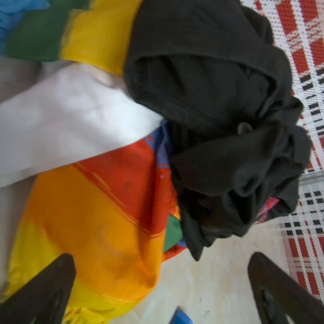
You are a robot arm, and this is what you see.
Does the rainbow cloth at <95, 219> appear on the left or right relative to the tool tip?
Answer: left
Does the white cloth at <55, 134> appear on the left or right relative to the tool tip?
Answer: left
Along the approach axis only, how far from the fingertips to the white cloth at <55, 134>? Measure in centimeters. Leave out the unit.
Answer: 7.2
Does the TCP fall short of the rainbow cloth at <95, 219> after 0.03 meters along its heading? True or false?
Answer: True
